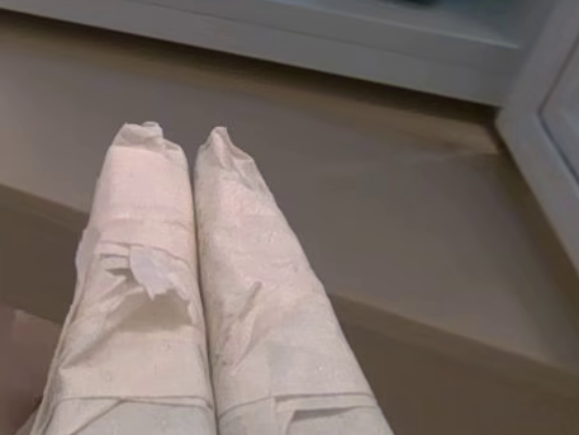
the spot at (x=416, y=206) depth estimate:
17.4 inches
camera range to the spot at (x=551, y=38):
17.2 inches
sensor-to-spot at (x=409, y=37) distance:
18.6 inches
